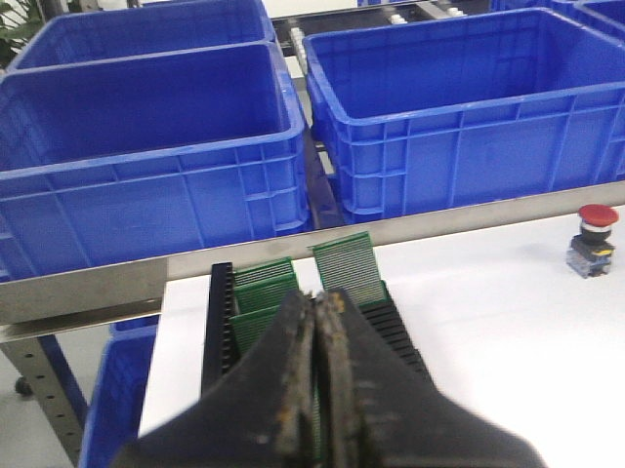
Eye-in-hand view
> Depth estimate for the point at (553, 430), please. A rough figure will do.
38cm
> The point at (68, 215) — depth? A rough figure will do.
55cm
> Find the depth of the point at (175, 344). A rough figure will do.
51cm
> Work out how far the point at (256, 321) is from the camera's viewpoint. A rough figure will do.
40cm
> Estimate the distance between the camera and the point at (208, 207). A rough figure will do.
58cm
